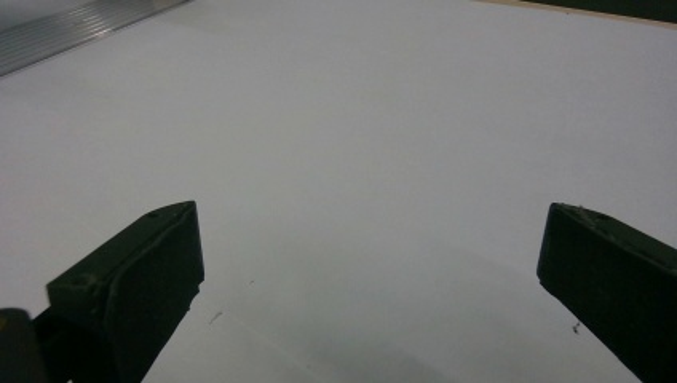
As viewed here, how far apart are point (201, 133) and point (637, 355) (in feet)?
0.714

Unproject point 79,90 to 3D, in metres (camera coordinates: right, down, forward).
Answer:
(-0.193, -0.075, 0.257)

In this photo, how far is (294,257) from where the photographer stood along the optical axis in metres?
0.152

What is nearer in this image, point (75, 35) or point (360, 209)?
point (360, 209)

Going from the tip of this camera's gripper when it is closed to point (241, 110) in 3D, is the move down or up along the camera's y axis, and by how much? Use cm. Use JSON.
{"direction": "up", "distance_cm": 6.0}

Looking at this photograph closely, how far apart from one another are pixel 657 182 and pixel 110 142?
305 millimetres

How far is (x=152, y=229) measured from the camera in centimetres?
7.2

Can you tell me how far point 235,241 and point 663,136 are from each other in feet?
0.803

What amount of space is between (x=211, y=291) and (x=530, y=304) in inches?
5.03

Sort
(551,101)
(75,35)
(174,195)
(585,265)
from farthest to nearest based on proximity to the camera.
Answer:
(75,35), (551,101), (174,195), (585,265)

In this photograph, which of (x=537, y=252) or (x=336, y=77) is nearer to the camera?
(x=537, y=252)

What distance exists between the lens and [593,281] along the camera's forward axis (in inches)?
2.98

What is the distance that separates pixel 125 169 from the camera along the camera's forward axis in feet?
0.642

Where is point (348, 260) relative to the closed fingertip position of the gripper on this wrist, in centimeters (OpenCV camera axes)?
(-0.4, 2.4, 3.8)

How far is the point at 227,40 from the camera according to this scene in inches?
12.14

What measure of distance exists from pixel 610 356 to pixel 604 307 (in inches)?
2.74

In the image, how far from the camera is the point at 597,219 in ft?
0.256

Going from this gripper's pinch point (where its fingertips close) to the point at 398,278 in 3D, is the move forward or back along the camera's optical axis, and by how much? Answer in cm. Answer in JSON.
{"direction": "forward", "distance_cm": 3.1}

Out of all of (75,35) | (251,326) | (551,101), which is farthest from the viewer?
(75,35)

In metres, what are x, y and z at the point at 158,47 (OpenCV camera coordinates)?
(-0.158, -0.127, 0.304)

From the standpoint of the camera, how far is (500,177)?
0.595ft

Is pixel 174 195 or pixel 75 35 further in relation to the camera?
pixel 75 35

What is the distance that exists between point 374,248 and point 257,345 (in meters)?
0.062

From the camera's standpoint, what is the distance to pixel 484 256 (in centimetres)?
15.0

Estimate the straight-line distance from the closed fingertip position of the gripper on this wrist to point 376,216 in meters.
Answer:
0.056

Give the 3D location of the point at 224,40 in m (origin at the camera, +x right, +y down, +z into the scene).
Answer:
(-0.101, -0.134, 0.309)

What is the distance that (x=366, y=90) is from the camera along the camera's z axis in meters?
0.244
